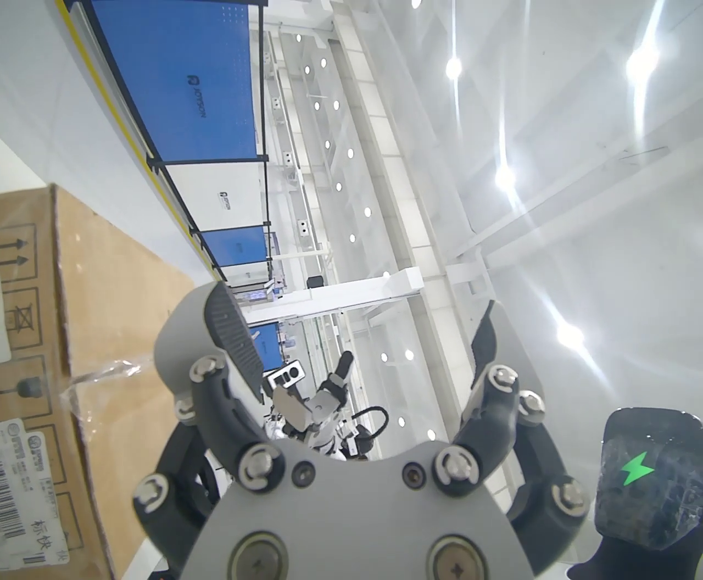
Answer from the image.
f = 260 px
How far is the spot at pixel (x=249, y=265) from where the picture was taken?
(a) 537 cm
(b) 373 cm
(a) 537 cm
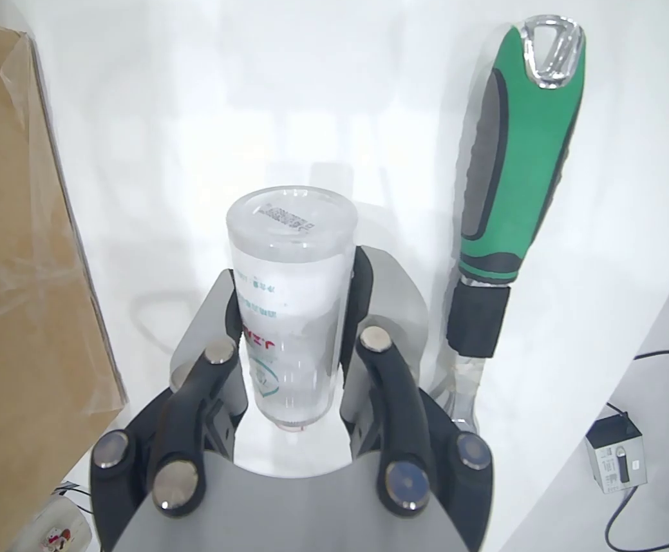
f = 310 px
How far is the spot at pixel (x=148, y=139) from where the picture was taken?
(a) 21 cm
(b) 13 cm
(b) 13 cm
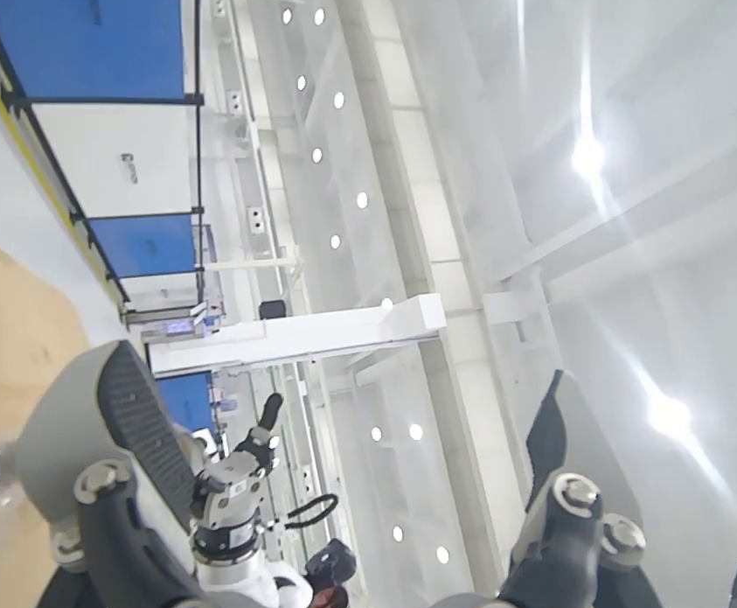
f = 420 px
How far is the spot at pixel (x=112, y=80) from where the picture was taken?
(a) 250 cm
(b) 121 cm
(a) 250 cm
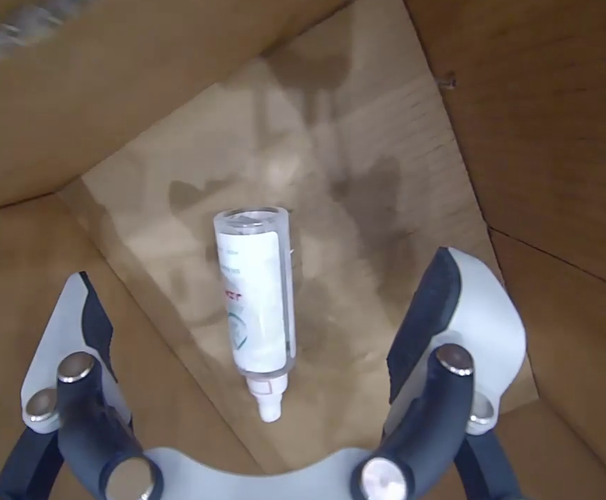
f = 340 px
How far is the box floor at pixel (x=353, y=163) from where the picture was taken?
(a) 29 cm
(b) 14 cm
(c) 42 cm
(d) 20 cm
(d) 20 cm
